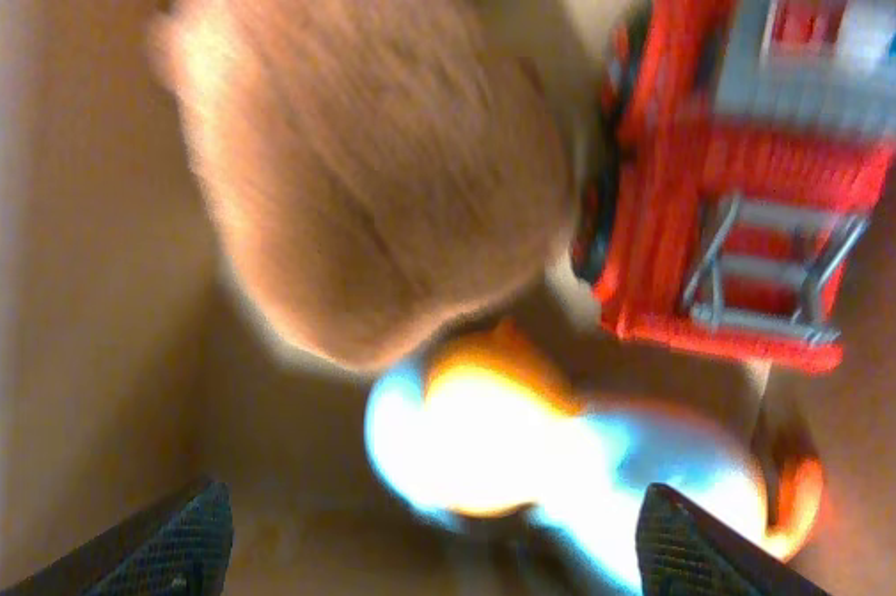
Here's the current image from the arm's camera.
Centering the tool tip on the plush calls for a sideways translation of 7 mm to the left.
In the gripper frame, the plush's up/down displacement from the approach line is 54 mm up.
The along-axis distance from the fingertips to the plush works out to 27 mm.
